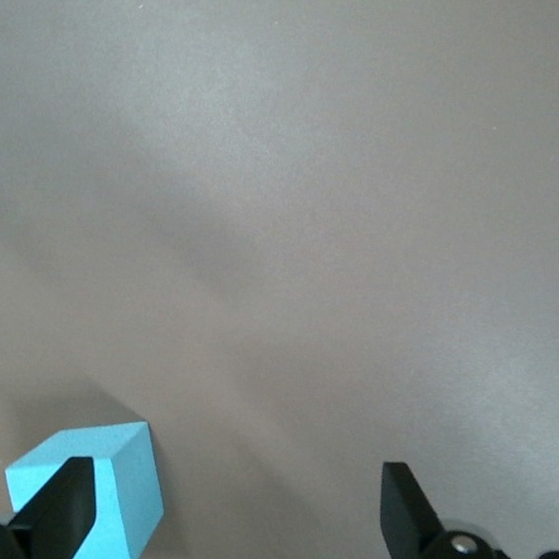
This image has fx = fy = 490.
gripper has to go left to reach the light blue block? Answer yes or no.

Yes.

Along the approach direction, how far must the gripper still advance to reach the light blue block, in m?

Roughly 0.096 metres.

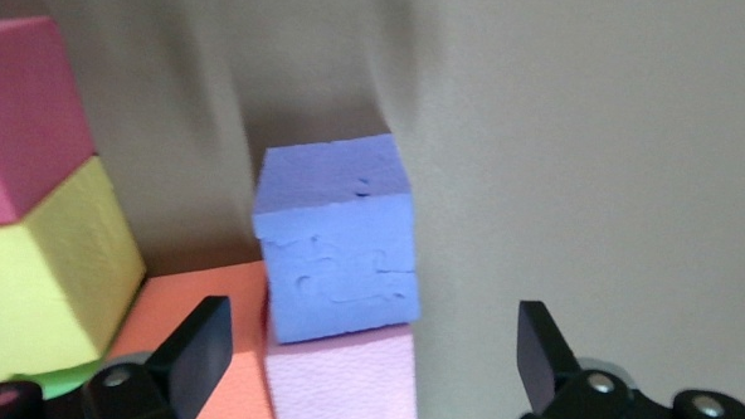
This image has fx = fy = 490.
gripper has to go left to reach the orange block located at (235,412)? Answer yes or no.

Yes.

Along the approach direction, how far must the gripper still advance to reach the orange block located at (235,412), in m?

Roughly 0.025 metres.

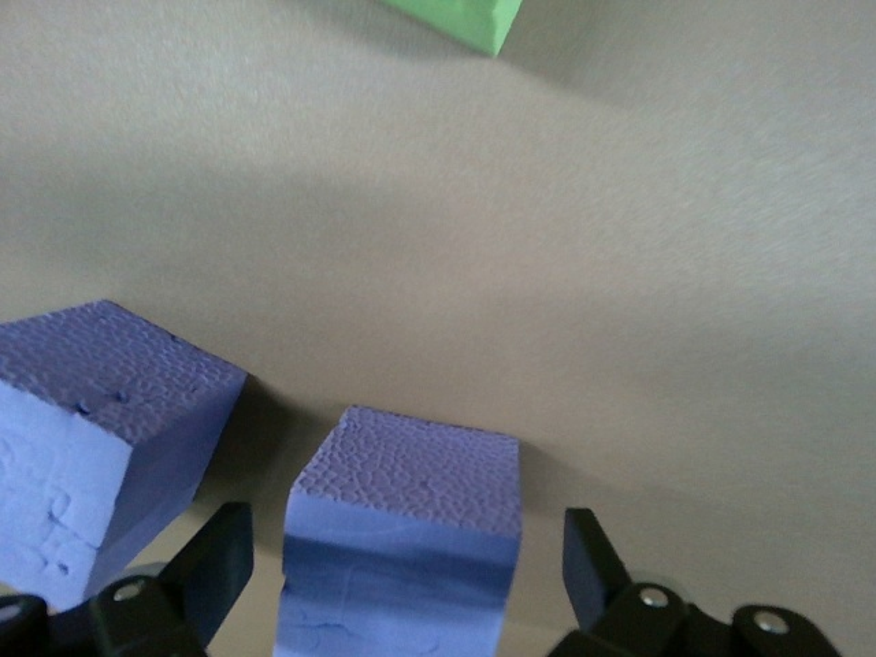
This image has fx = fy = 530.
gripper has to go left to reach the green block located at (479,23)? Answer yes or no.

No.

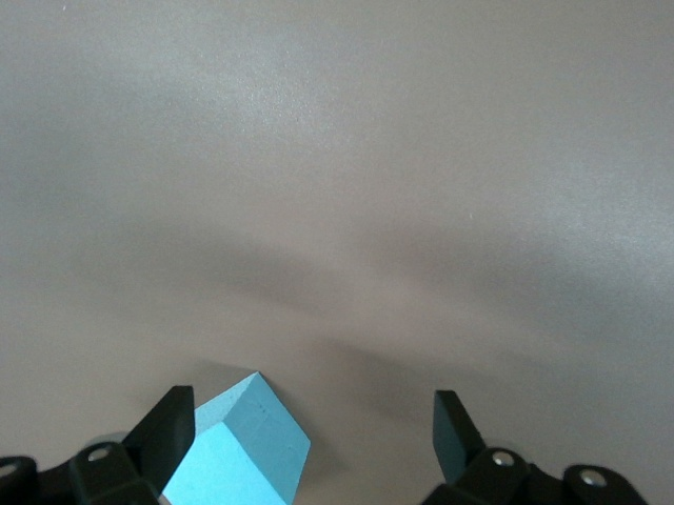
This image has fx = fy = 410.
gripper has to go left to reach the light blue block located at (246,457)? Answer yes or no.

Yes.

